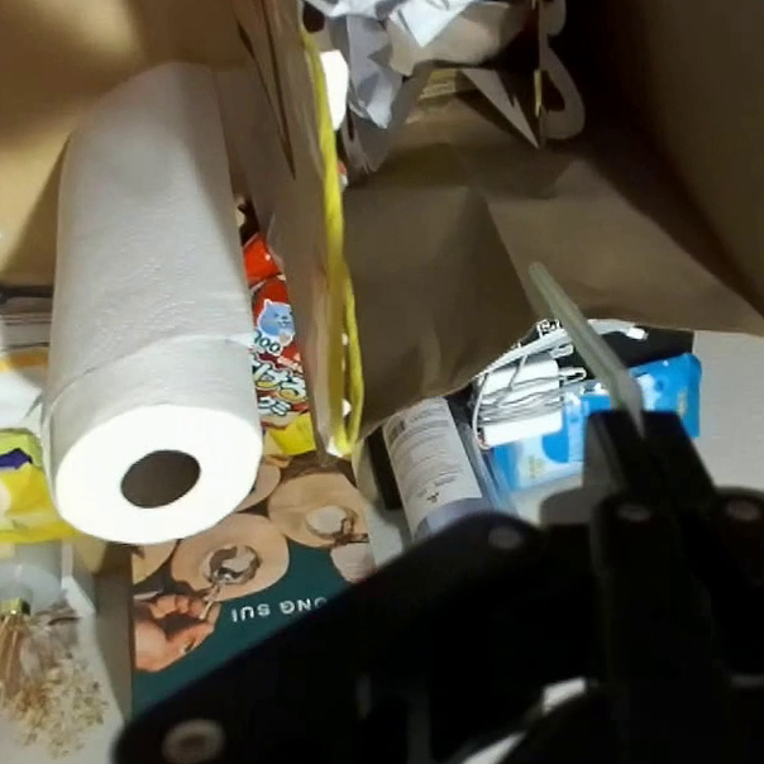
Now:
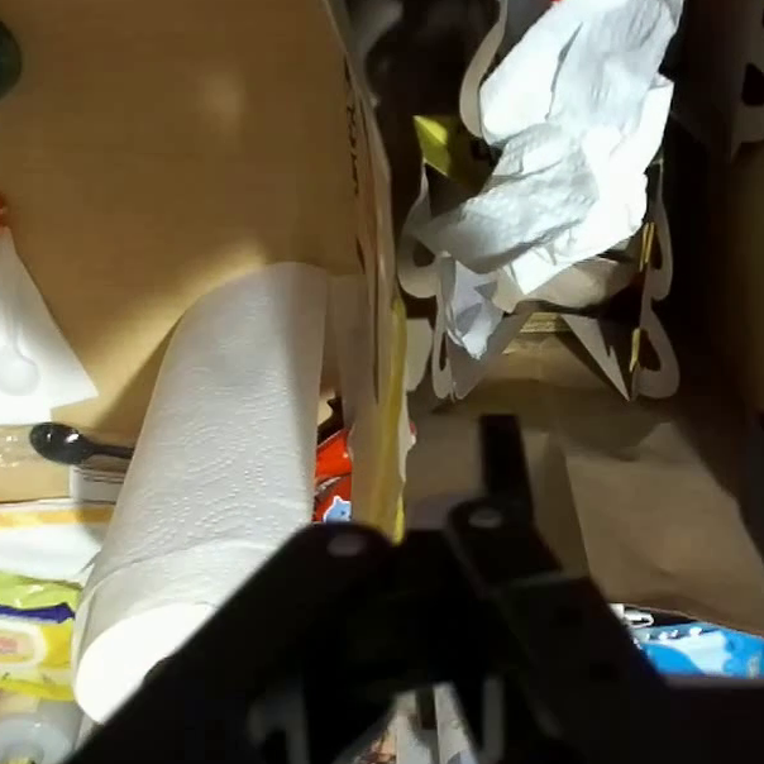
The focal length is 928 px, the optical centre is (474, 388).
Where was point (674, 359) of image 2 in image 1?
[577, 94]
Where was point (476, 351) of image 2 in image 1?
[381, 120]
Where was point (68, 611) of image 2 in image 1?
[23, 454]
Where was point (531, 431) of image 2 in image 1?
[450, 188]
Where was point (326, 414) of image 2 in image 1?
[241, 217]
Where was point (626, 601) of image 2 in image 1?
[564, 318]
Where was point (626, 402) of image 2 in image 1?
[536, 149]
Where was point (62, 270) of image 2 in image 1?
out of view
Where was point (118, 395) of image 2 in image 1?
[21, 232]
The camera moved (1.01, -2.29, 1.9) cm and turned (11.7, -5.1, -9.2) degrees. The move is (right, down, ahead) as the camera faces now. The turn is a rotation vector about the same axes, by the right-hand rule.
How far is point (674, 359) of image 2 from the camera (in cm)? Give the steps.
Match in image 1: (577, 94)
Lens distortion: small
Corrected for the turn = (577, 94) rotated by (-11.7, 5.1, 9.2) degrees = (686, 315)
Shift in y = 315 - 359 = -44 px
Pixels from centre = 315 - 388 = -73 px
Depth = (focal length * move down - pixels from centre * move ahead) / shift = (928 * (-2.29) - (-73) * 1.9) / (-44) = (-2125.12 - (-138.7)) / (-44) = -1986.42 / (-44) = 45.1 cm
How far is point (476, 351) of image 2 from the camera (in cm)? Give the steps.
Match in image 1: (381, 120)
Lens distortion: small
Corrected for the turn = (381, 120) rotated by (-11.7, 5.1, 9.2) degrees = (493, 312)
Shift in y = 312 - 351 = -39 px
Pixels from centre = 312 - 388 = -76 px
Depth = (focal length * move down - pixels from centre * move ahead) / shift = (928 * (-2.29) - (-76) * 1.9) / (-39) = (-2125.12 - (-144.4)) / (-39) = -1980.72 / (-39) = 50.8 cm
